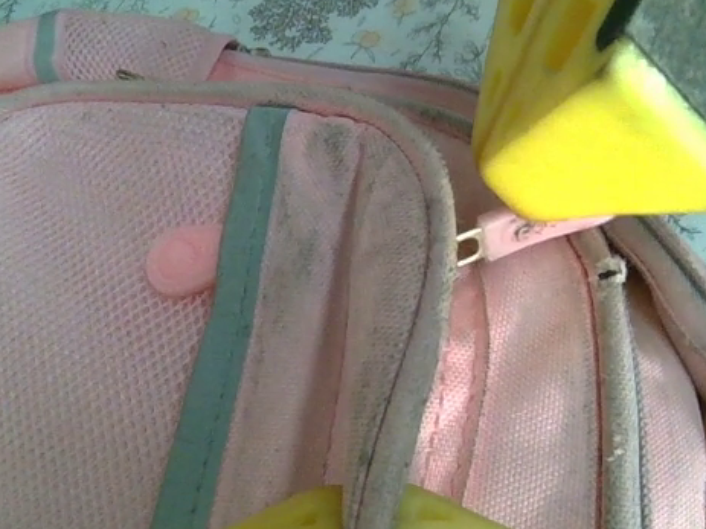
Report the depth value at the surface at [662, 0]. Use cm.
I'd estimate 6.6 centimeters.
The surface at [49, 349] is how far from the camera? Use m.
Roughly 0.114 meters.
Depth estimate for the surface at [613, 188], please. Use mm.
Its depth is about 89 millimeters.
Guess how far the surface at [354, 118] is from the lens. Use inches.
Roughly 4.4 inches from the viewpoint.
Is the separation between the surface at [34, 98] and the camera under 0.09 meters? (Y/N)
N
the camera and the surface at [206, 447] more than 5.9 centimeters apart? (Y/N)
Y
